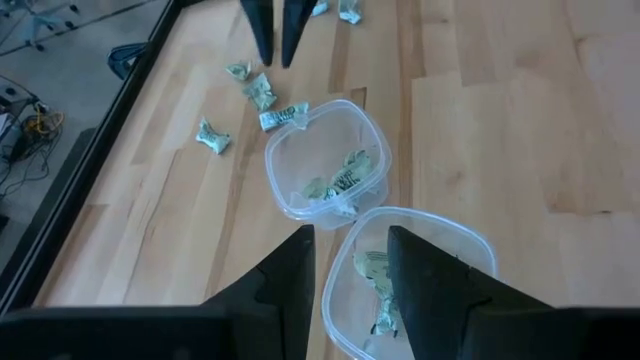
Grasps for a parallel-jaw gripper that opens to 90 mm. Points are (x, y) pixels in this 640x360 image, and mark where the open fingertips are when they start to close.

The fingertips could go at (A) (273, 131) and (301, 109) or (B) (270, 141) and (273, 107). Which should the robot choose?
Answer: B

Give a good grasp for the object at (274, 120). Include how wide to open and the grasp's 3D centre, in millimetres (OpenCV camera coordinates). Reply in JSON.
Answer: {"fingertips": [[252, 127], [325, 107]], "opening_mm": 84, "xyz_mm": [-37, -68, 339]}

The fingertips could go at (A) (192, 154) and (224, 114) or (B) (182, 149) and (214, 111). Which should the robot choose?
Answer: A

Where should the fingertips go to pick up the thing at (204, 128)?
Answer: [[201, 152], [224, 126]]

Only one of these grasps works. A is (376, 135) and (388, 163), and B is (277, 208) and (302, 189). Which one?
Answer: B

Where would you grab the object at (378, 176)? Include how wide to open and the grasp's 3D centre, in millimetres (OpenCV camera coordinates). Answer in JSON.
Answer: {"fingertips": [[339, 186], [345, 258]], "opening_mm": 57, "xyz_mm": [14, 27, 236]}

